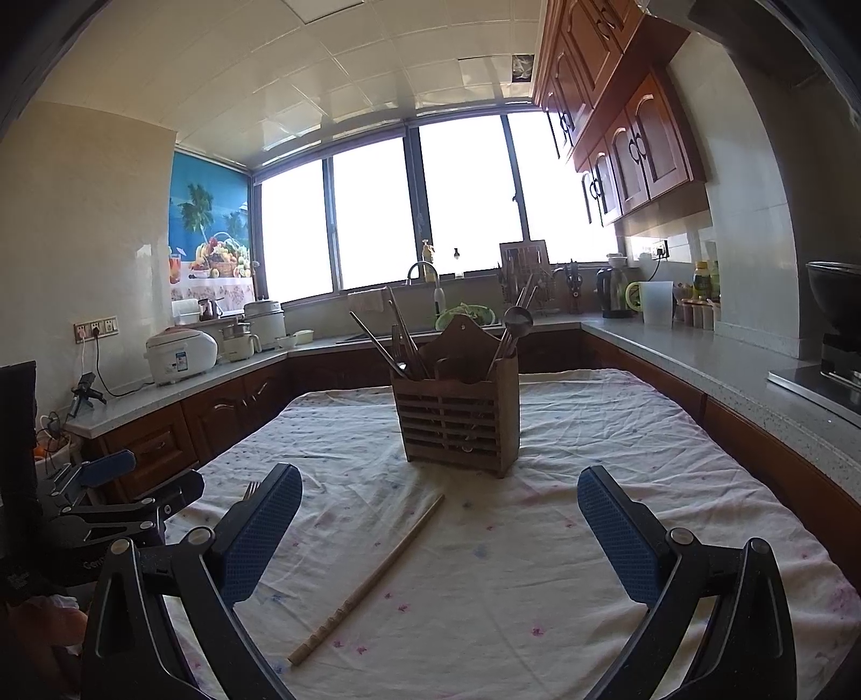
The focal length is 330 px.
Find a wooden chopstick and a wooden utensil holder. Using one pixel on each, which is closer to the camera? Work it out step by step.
Wooden chopstick: at (357, 596), depth ~ 21.0 cm
Wooden utensil holder: at (458, 424), depth ~ 38.7 cm
Comparison: 21.0 < 38.7
Closer: wooden chopstick
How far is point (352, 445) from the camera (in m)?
0.51
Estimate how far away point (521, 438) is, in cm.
46.2
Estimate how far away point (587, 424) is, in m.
0.47
